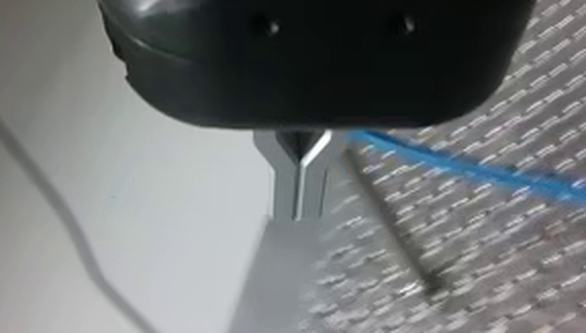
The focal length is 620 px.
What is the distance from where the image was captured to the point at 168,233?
1368mm

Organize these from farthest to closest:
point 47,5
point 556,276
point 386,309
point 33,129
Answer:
point 47,5 > point 33,129 > point 386,309 > point 556,276

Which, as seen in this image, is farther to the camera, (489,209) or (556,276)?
(489,209)

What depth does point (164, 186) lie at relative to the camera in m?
1.463

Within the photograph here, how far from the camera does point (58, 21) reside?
2100 mm

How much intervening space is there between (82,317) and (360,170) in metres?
1.102

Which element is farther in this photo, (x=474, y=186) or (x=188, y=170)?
(x=188, y=170)

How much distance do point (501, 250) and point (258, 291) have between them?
144mm

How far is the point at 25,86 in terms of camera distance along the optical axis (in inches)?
76.75

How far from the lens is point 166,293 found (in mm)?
1274

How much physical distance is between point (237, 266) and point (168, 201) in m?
0.287

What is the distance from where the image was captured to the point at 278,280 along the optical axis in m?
0.386

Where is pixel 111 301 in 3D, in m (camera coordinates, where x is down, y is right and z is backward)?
(0.294, -0.396, -1.323)

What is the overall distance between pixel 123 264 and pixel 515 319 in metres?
1.169

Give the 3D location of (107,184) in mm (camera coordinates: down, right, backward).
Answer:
(46, -472, -1546)

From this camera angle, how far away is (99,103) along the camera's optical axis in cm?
176.2

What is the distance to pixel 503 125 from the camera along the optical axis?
38.6 cm

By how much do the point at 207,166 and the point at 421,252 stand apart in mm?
1123

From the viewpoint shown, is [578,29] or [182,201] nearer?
[578,29]

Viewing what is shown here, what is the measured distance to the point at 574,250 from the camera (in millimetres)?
329

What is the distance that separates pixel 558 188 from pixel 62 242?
1.356 m

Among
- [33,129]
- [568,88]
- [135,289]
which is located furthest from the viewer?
[33,129]

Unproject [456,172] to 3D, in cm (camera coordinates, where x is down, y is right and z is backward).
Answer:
(0.4, 9.7, -38.0)
